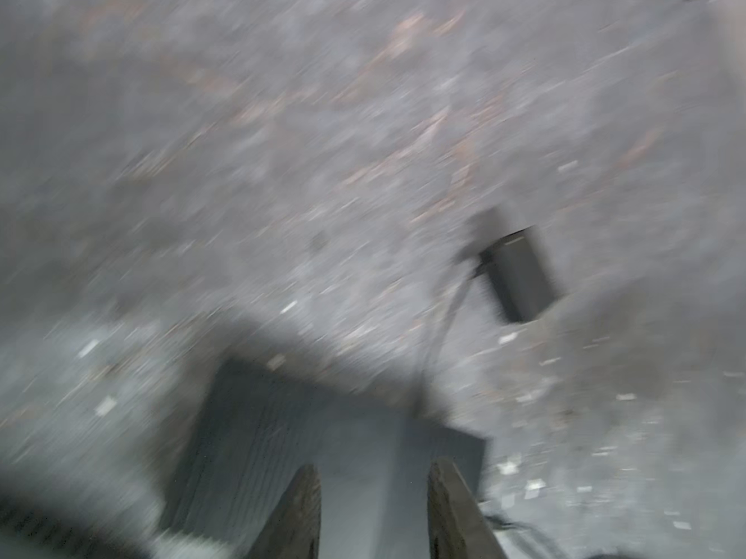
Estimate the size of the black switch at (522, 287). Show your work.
Actual size ~ 5.2 cm
Edges: (500, 238), (536, 317)
Apparent size = sqrt((536 - 500)**2 + (317 - 238)**2) = 87 px
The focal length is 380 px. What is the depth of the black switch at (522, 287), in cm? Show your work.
Distance from the camera = focal length * actual size / apparent size = 380 * 5.2 / 87 = 22.7 cm
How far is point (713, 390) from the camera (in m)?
0.345
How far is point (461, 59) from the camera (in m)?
0.284
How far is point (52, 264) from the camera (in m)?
0.163
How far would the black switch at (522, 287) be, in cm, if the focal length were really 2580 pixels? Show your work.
Distance from the camera = focal length * actual size / apparent size = 2580 * 5.2 / 87 = 154.2 cm
